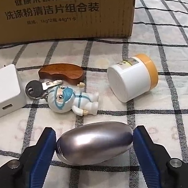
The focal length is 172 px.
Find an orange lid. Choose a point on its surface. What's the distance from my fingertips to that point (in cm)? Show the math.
Where the fingertips would meet: at (95, 133), depth ≈ 12.9 cm
Orange lid: at (147, 71), depth ≈ 15.8 cm
Forward = object depth - fingertip depth = 15.8 - 12.9 = 2.9 cm
Right of the fingertips ≈ 5.0 cm
Down from the fingertips ≈ -5.1 cm
Total distance = sqrt(forward^2 + right^2 + down^2) = sqrt(2.9^2 + 5.0^2 + (-5.1)^2) = 7.7 cm
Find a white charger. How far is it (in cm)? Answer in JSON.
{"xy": [3, 90], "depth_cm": 16.9}
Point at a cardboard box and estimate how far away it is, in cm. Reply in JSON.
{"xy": [57, 0], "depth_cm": 19.5}
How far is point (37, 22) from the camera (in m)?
0.222
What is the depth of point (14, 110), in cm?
17.9
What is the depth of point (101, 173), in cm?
13.6
